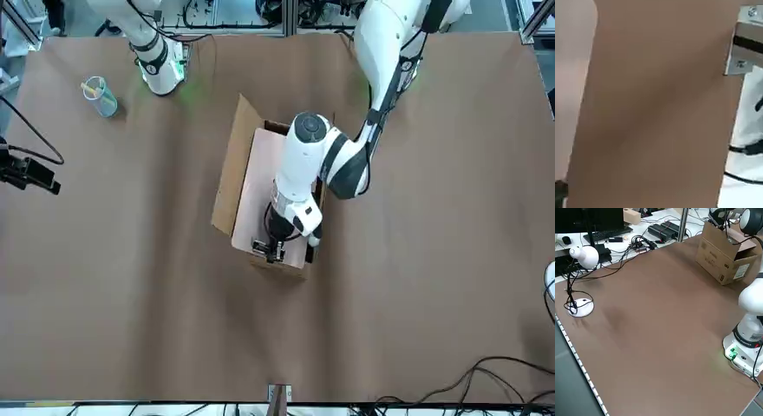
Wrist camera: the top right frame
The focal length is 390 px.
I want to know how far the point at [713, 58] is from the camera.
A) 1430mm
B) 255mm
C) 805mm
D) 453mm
D) 453mm
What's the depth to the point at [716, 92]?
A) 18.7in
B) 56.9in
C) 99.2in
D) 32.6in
A) 18.7in
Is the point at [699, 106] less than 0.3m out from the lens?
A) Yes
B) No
B) No
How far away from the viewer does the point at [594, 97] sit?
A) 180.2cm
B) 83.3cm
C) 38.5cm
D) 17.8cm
C) 38.5cm
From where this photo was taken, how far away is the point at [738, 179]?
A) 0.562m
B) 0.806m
A) 0.562m
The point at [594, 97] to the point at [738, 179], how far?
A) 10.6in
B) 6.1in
A) 10.6in
